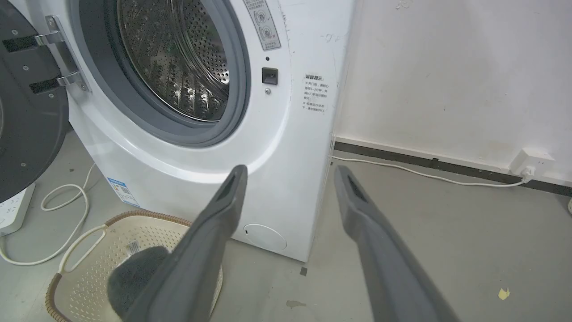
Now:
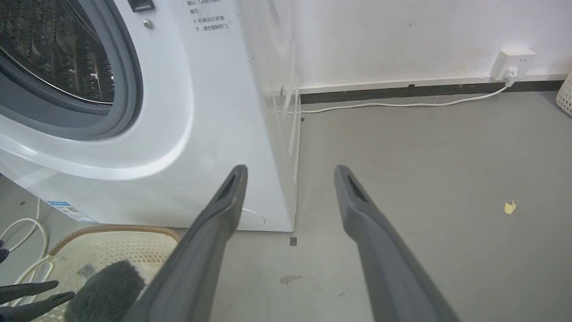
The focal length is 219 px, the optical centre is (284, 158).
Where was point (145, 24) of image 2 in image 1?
[265, 90]
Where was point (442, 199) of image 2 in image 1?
[444, 270]
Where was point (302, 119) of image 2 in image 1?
[331, 163]
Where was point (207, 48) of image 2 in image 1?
[304, 118]
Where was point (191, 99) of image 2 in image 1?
[276, 143]
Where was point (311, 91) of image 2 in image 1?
[345, 141]
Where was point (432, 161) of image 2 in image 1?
[441, 232]
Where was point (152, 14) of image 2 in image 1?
[273, 87]
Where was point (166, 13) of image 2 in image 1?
[284, 90]
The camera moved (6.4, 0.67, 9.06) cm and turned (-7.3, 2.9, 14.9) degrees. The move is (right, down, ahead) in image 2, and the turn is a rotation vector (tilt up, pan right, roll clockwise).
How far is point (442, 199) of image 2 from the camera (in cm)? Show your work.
Same point in image 1: (444, 270)
Lens distortion: small
Corrected for the turn = (444, 270) rotated by (7.3, -2.9, -14.9) degrees = (439, 195)
Parallax in y = 195 - 199 = -4 px, too small to triangulate
Estimated depth ≈ 52.2 cm
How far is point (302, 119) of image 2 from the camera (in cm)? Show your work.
Same point in image 1: (331, 163)
Lens distortion: small
Corrected for the turn = (331, 163) rotated by (7.3, -2.9, -14.9) degrees = (316, 125)
Parallax in x = 316 - 302 = 14 px
Pixels from centre = 316 - 284 = 32 px
Depth = (focal length * move right - pixels from centre * move ahead) / parallax = (219 * 6.4 - 32 * 9.06) / 14 = (1401.6 - 289.92) / 14 = 1111.68 / 14 = 79.4 cm
